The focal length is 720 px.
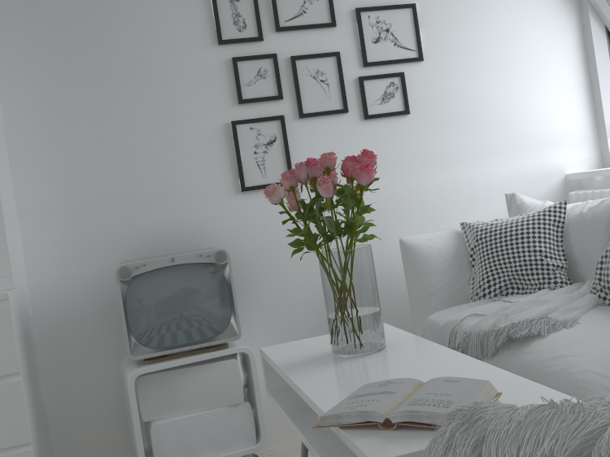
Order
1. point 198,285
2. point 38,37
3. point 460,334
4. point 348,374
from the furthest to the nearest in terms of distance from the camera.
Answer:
1. point 38,37
2. point 198,285
3. point 460,334
4. point 348,374

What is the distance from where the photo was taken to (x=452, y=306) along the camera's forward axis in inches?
117

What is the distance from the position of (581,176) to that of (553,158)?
0.56 ft

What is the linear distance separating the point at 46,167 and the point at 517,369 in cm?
196

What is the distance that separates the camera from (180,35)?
120 inches

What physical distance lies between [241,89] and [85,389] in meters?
1.40

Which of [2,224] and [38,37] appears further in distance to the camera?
[38,37]

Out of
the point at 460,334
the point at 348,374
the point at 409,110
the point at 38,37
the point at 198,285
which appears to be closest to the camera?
the point at 348,374

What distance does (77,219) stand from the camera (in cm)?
296

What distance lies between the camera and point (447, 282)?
9.75 feet

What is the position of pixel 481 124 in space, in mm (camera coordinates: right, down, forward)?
(834, -493, 3361)

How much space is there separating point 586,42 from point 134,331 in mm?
2515

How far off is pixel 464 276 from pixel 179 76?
1462 mm

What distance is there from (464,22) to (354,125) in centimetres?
74

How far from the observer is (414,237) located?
304 centimetres

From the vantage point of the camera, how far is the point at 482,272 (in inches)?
113

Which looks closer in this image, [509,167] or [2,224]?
[2,224]

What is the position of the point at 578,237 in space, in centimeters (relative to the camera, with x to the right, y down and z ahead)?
(106, 4, 277)

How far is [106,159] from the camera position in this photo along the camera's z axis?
2.98m

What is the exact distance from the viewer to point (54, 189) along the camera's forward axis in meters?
2.94

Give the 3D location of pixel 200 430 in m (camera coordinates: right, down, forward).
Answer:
(-0.38, 0.74, 2.68)

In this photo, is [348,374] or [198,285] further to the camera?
[198,285]

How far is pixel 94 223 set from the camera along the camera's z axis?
2973 mm
